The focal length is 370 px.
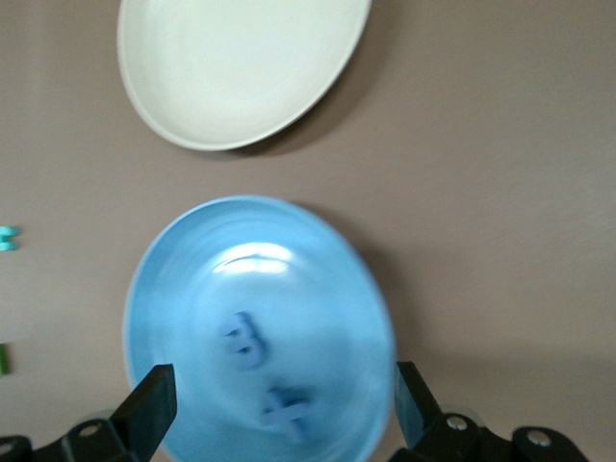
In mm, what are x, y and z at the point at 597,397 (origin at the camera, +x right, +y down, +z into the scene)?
(150, 86, 193)

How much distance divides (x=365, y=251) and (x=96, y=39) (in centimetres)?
32.5

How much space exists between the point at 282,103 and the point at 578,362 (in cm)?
23.9

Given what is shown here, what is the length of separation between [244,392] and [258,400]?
0.040 feet

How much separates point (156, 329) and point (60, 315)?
14.3cm

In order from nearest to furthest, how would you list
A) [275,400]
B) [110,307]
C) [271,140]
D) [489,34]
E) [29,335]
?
[489,34] < [275,400] < [271,140] < [110,307] < [29,335]

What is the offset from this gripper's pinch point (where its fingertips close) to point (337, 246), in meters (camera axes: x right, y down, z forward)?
(0.028, -0.051, 0.072)

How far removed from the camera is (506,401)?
20.9 cm

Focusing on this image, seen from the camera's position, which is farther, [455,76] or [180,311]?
[180,311]

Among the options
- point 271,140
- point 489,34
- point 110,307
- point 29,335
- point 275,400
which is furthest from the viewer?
point 29,335

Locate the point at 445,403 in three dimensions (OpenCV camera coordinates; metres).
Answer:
(0.081, 0.103, 0.222)

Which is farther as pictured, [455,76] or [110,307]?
[110,307]

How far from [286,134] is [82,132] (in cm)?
22.0

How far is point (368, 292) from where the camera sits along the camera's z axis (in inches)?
9.04

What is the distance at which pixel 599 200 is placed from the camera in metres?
0.195

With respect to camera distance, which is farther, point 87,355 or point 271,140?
point 87,355

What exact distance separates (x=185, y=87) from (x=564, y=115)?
0.866 feet

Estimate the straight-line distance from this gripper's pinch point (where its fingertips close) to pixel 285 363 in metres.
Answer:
0.099

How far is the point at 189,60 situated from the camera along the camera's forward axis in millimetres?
301

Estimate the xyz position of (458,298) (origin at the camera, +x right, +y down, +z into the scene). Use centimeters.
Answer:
(8.8, 3.9, 22.1)

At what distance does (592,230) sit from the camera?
196mm

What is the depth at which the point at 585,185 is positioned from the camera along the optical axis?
19.8 cm

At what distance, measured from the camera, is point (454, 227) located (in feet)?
0.731

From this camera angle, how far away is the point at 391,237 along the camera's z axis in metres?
0.237

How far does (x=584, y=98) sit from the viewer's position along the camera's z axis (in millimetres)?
199

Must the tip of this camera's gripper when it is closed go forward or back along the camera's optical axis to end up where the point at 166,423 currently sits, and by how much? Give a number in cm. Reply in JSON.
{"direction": "back", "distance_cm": 2.4}

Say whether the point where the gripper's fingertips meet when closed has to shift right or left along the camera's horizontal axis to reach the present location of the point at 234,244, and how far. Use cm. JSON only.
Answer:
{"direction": "left", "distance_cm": 4.5}
